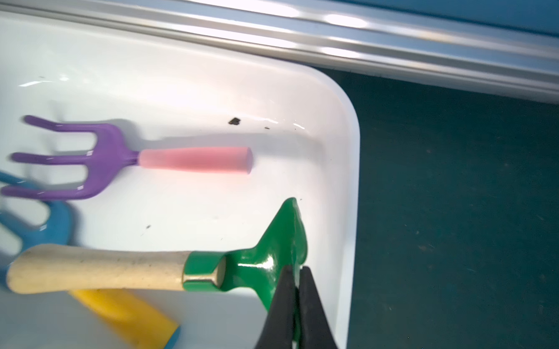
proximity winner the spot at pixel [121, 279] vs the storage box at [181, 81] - the spot at pixel [121, 279]
